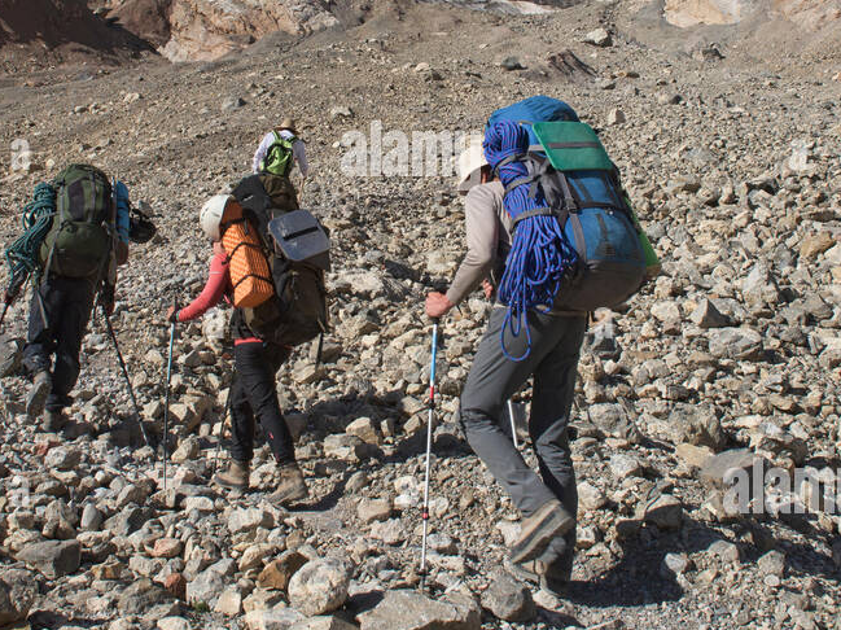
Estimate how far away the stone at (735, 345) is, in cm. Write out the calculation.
Edges: (708, 344), (763, 342)
Actual span ≈ 35.9 cm
Span in the image = √((763 - 708)² + (344 - 342)²) = 55 px
Focal length ≈ 920 px
Depth = focal length × actual span / span in the image = 920 × 35.9 / 55 = 600.5 cm
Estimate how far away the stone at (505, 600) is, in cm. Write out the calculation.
Edges: (487, 586), (535, 615)
Actual span ≈ 19.8 cm
Span in the image = √((535 - 487)² + (615 - 586)²) = 56 px
Depth = focal length × actual span / span in the image = 920 × 19.8 / 56 = 325.3 cm
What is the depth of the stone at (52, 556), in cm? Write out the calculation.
Edges: (16, 558), (81, 558)
Actual span ≈ 26.2 cm
Span in the image = 81 - 16 = 65 px
Depth = focal length × actual span / span in the image = 920 × 26.2 / 65 = 370.8 cm
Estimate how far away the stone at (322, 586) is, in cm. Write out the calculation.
Edges: (287, 587), (349, 587)
Actual span ≈ 21.7 cm
Span in the image = 349 - 287 = 62 px
Depth = focal length × actual span / span in the image = 920 × 21.7 / 62 = 322.0 cm
